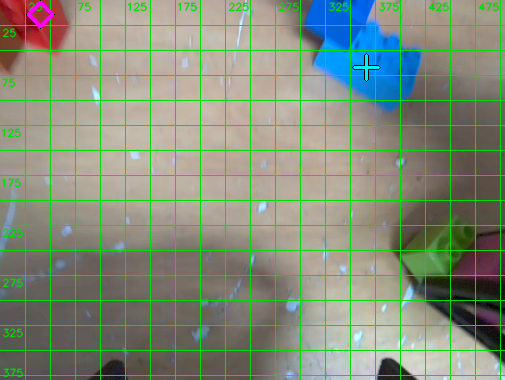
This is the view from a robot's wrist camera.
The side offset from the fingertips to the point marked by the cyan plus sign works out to 0.075 metres to the right.
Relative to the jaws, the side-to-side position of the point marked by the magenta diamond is 0.100 metres to the left.
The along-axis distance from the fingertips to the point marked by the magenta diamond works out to 0.092 metres.
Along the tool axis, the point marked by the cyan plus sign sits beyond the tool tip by 0.123 metres.
